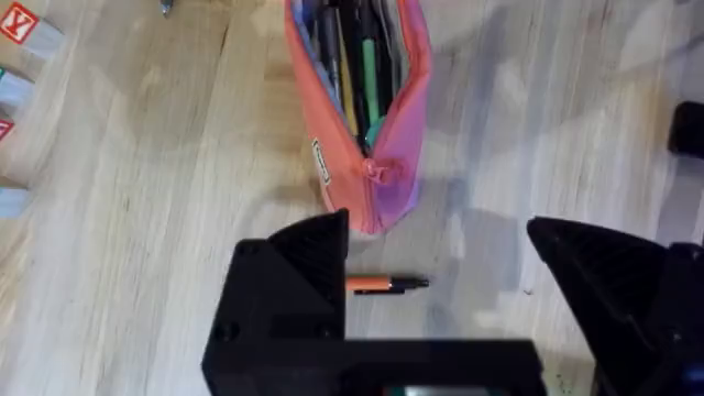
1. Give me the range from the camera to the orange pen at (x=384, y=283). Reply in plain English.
The camera is 34.6 centimeters from the orange pen at (x=384, y=283).
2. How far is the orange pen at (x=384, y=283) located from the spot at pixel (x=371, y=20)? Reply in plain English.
Approximately 22.2 centimeters.
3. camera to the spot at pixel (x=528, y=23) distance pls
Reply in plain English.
Its depth is about 36.4 centimeters.
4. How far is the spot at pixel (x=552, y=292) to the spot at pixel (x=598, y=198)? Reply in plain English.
Just about 9.1 centimeters.
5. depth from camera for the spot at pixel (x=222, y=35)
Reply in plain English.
I'd estimate 37.6 centimeters.
